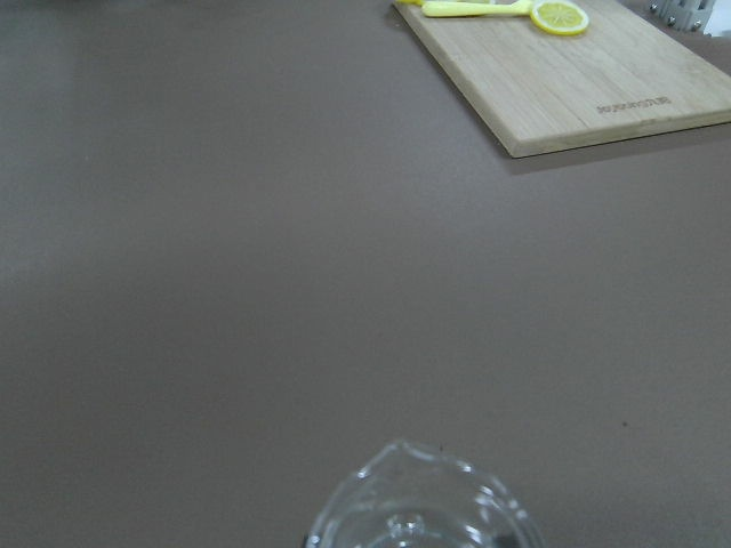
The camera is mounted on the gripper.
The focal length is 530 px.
Do you think the point at x=462, y=481 or the point at x=299, y=33 is closer to the camera? Reply in plain English. That would be the point at x=462, y=481.
Need to know how much deeper the point at x=234, y=97 is than the point at x=39, y=187. (in mm) Reply in plain English. Something like 89 millimeters.
Tell me how far into the scene the point at x=194, y=38 sits, measured from the camera. (in mm) Reply in plain English. Roughly 564 millimeters from the viewpoint.
